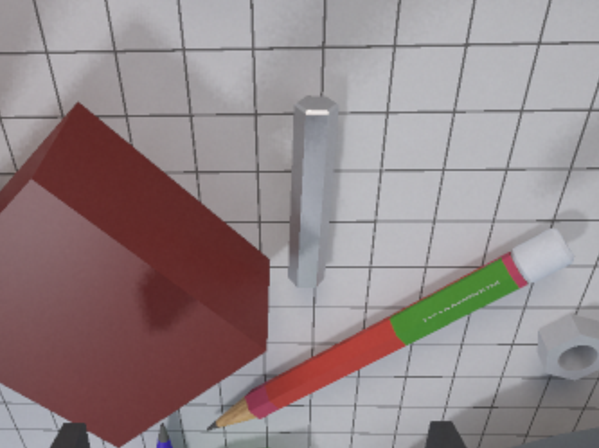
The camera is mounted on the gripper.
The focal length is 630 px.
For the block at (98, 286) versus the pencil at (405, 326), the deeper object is the pencil.
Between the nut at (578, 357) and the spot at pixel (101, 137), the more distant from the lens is the nut at (578, 357).
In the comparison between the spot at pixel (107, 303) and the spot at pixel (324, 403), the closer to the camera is the spot at pixel (107, 303).
